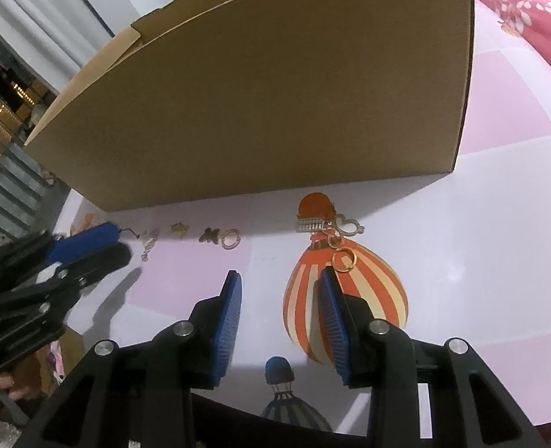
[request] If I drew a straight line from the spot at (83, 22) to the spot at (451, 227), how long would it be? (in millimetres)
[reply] 1988 millimetres
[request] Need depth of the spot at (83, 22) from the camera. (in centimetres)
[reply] 99.7 centimetres
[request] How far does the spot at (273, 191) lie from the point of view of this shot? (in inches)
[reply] 6.6 inches
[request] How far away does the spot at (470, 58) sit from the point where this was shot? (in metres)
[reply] 0.065 metres
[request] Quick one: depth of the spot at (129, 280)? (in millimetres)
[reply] 182 millimetres
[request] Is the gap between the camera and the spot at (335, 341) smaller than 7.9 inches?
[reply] Yes
